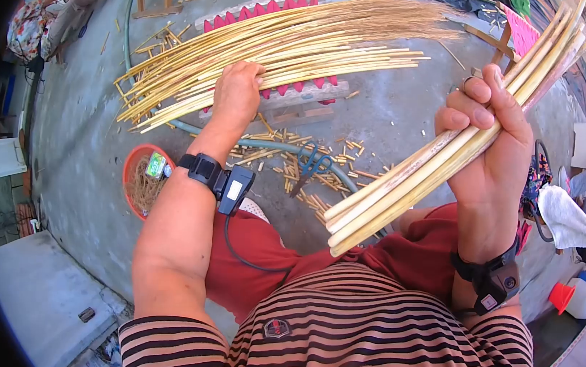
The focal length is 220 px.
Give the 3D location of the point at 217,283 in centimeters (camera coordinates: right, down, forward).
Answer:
(-12.6, 16.4, 32.4)

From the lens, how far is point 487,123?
0.099m

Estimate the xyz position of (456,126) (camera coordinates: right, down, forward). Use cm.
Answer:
(11.2, -3.8, 11.9)

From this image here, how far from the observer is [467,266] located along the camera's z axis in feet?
0.518

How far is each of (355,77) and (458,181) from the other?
1.954ft

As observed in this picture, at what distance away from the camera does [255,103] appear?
1.030 ft

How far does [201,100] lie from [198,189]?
0.727ft

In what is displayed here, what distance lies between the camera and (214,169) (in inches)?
10.95

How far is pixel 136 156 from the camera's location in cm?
64.5

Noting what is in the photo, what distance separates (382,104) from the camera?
632 mm

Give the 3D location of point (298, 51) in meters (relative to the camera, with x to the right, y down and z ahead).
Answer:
(0.005, -0.239, 0.352)

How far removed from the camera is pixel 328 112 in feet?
2.023

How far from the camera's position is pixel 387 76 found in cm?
61.5

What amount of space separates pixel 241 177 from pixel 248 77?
147 mm

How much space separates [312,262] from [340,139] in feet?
1.322

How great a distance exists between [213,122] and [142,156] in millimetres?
563

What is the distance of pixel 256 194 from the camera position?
700mm
